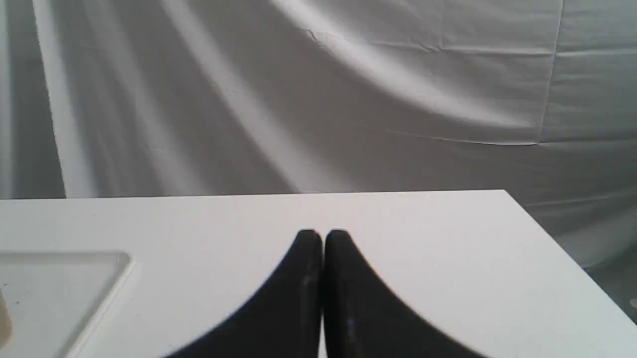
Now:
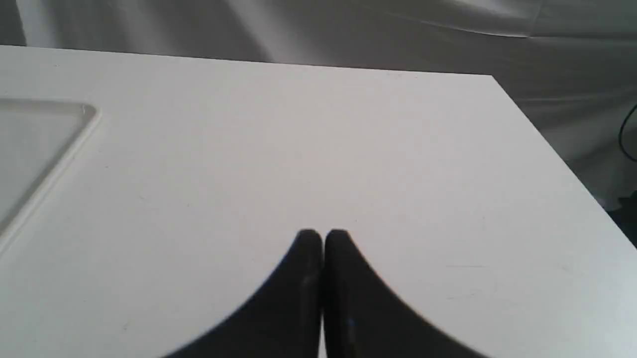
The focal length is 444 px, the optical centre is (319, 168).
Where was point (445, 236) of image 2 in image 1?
out of view
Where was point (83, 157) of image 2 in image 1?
[117, 306]
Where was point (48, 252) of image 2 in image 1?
out of view
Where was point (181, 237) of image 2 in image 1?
out of view
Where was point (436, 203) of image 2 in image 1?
[467, 328]
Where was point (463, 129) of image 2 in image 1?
[484, 245]
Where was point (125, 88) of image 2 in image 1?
[157, 233]
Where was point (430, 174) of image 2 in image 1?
[457, 297]
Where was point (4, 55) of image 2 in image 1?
[48, 210]
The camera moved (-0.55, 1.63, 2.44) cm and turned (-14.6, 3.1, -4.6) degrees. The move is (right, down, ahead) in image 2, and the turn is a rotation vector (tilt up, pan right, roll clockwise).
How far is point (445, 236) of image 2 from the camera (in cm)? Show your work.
Match in image 1: out of view, so can't triangulate
Estimated depth: about 40.4 cm
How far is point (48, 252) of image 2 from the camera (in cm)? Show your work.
Match in image 1: out of view, so can't triangulate
Estimated depth: about 33.1 cm
